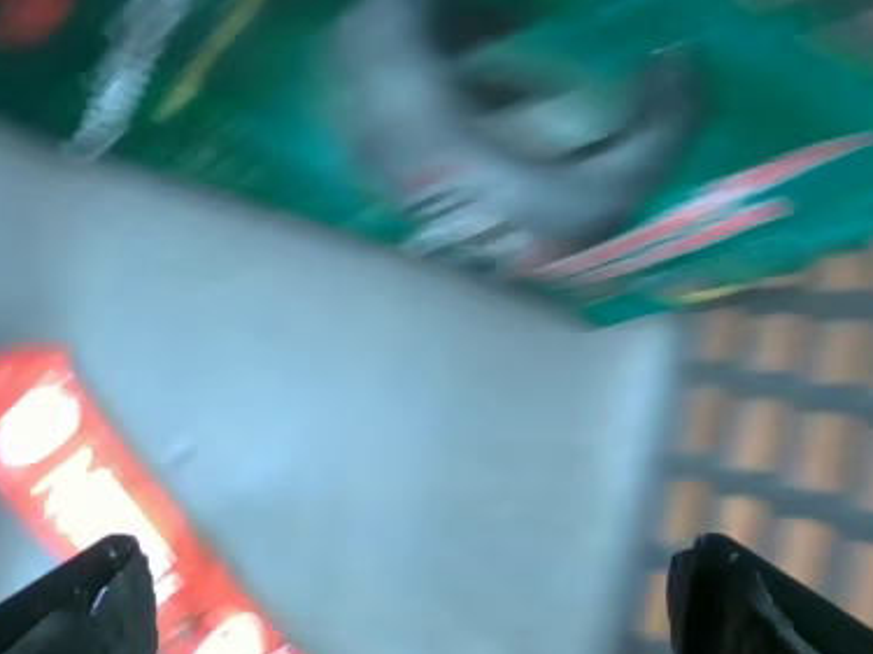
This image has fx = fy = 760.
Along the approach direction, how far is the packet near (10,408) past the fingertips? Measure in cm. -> 8.2
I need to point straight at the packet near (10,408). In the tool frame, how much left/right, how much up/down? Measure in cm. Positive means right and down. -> [-10.0, 3.0]
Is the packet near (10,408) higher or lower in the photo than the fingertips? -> higher
